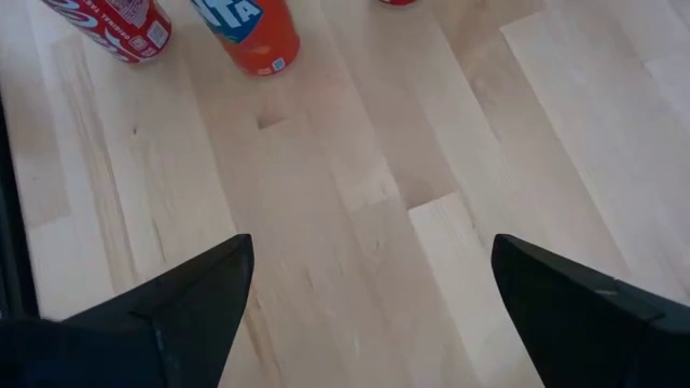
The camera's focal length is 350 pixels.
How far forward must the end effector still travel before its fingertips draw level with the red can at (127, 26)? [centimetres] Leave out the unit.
22.2
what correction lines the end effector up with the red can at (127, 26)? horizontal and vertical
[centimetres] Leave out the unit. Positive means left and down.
[+19.2, -8.4]
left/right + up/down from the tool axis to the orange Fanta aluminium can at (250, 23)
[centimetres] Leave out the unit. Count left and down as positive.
[+7.8, -8.2]
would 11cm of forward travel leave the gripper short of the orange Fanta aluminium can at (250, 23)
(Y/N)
Y
